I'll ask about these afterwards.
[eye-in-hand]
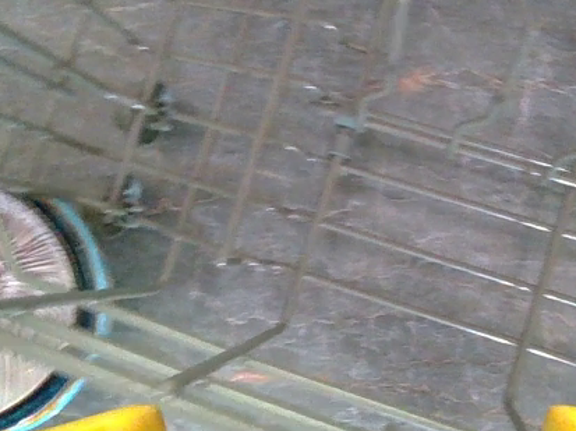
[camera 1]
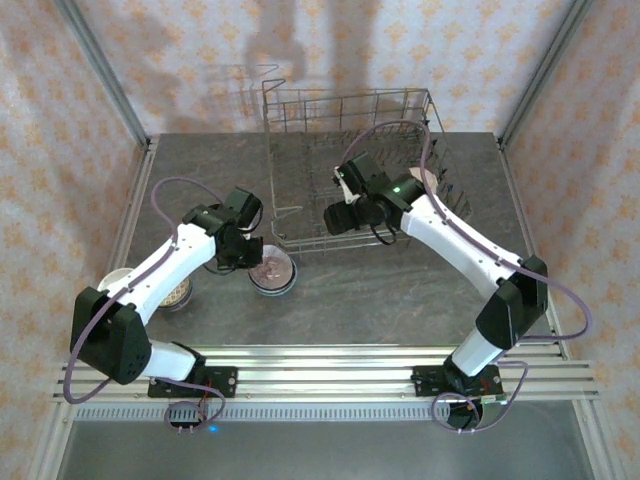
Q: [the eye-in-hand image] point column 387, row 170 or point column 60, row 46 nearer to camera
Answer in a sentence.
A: Of the two, point column 387, row 170 and point column 60, row 46, the one nearest the camera is point column 387, row 170.
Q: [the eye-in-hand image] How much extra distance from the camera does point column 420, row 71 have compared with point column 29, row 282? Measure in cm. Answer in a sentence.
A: The extra depth of point column 420, row 71 over point column 29, row 282 is 6.1 centimetres.
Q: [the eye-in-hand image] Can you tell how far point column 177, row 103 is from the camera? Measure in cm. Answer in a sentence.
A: Point column 177, row 103 has a depth from the camera of 32.1 centimetres.
